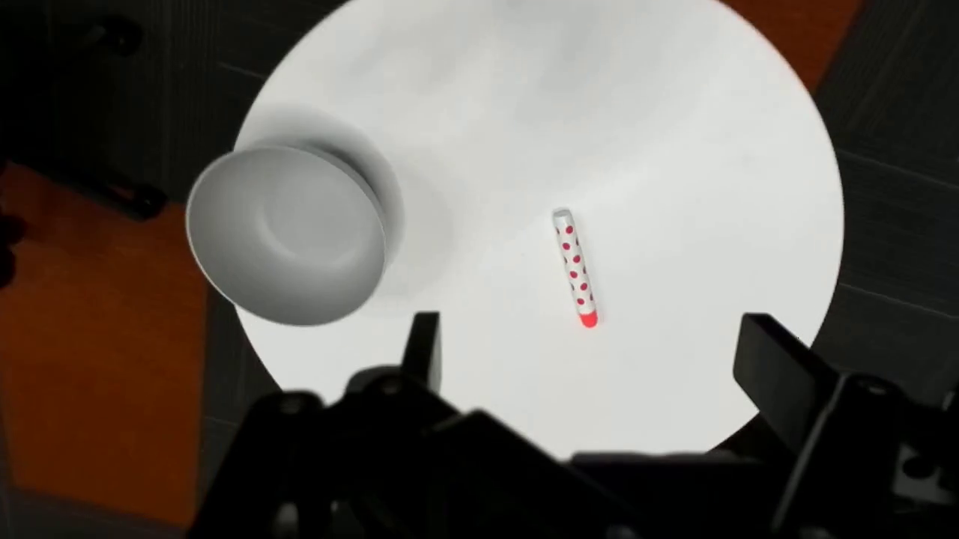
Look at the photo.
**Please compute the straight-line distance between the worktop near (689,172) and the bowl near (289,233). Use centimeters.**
Roughly 38.0 cm.

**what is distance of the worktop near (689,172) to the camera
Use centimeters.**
Roughly 49.3 cm.

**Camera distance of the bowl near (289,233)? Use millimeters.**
Roughly 538 mm.

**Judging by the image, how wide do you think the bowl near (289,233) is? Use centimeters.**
Roughly 17.2 cm.

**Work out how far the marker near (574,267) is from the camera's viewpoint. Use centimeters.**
Roughly 53.3 cm.

